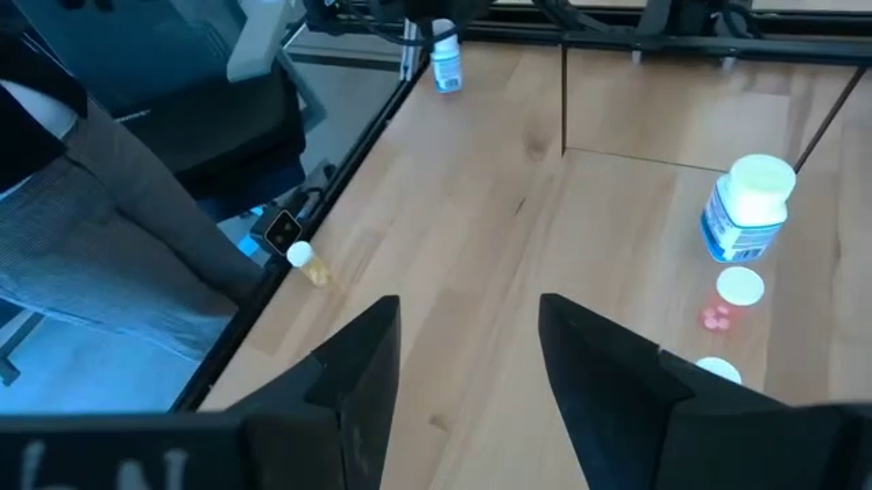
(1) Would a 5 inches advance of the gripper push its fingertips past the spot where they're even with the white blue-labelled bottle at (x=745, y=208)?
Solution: No
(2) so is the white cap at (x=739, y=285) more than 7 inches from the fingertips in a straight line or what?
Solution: Yes
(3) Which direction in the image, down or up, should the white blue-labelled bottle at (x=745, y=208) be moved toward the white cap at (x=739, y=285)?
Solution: Down
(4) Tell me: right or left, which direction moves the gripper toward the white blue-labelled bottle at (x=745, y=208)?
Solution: Right
